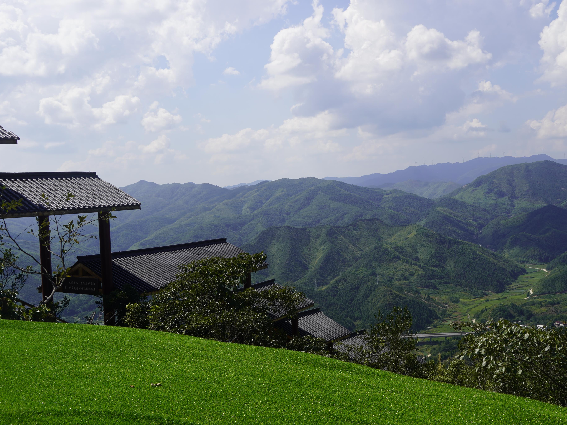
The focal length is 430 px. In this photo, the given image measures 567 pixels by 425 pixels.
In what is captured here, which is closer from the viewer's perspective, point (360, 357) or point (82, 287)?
point (360, 357)

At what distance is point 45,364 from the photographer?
8.26 m

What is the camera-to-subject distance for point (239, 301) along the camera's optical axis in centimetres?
1366

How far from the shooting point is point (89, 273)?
18666 mm

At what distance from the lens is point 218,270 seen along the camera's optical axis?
1388cm

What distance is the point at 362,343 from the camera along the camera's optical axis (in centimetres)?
2486

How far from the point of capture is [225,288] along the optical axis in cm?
1375

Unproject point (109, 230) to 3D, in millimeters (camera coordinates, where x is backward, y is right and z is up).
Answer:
(-18457, -7053, -739)

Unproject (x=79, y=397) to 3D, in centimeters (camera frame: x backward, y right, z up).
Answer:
(-676, -299, -275)

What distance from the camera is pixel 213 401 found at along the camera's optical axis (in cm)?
674

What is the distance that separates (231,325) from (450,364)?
10.8 meters

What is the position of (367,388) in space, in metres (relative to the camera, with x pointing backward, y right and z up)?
(-7.48, 1.49, -3.09)

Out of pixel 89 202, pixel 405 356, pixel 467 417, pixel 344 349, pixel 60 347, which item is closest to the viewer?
pixel 467 417

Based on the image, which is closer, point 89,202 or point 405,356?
point 405,356

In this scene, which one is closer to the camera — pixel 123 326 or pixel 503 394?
pixel 503 394

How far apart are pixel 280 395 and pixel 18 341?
608 centimetres

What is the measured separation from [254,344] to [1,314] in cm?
782

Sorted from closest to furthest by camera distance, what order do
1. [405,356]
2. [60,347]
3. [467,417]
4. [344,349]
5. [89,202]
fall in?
[467,417], [60,347], [405,356], [89,202], [344,349]

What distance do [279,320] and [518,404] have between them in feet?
58.7

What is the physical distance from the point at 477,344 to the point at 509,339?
690 millimetres

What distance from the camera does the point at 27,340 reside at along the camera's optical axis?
9.82 m

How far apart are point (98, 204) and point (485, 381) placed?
1473 cm

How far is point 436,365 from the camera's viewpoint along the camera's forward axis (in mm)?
17869
